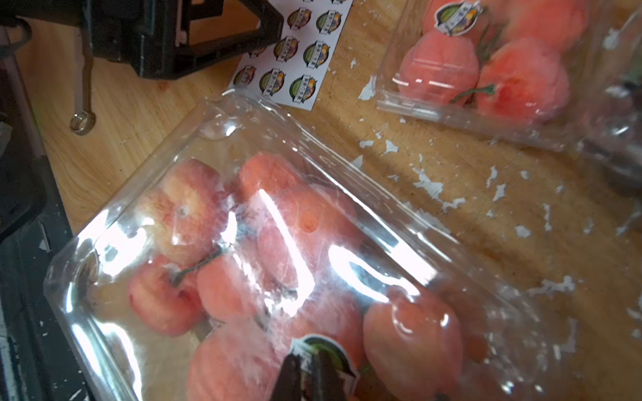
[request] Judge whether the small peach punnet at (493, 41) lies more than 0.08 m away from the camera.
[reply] Yes.
